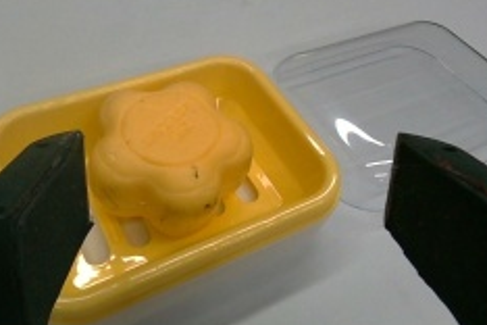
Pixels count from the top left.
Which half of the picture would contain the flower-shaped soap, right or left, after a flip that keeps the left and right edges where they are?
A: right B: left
B: left
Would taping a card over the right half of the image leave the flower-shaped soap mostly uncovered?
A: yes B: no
A: yes
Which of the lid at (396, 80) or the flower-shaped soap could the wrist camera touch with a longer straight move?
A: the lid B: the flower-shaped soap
A: the lid
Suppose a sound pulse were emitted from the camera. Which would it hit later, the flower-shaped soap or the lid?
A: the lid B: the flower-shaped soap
A: the lid
